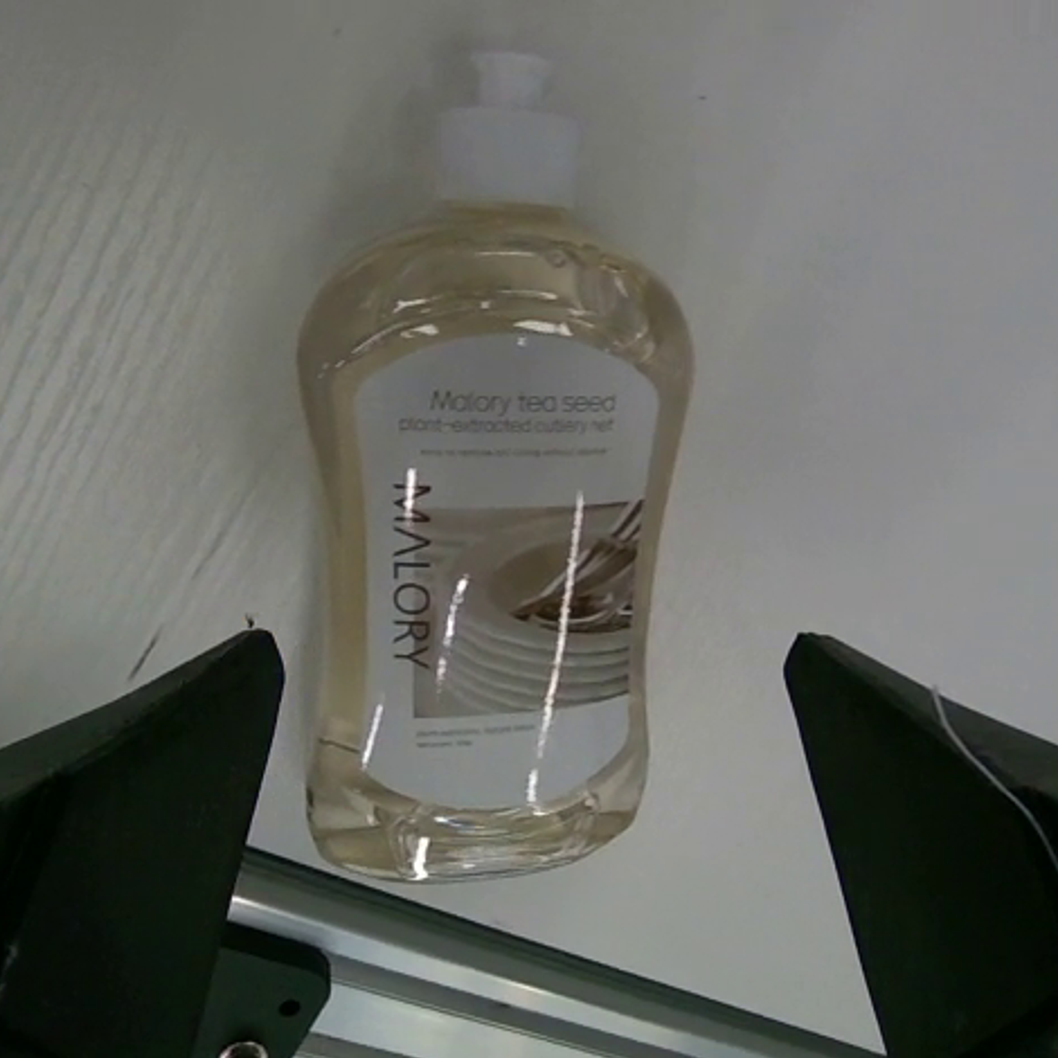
Q1. the beige bottle at pixel x=498, y=365, width
A1. It measures about 8.0 cm.

Q2. how long the beige bottle at pixel x=498, y=365 in real life
A2. I'd guess 18.8 cm.

Q3. If I'm looking through this camera, how far away is the beige bottle at pixel x=498, y=365?
A3. Estimated at 18.0 cm.

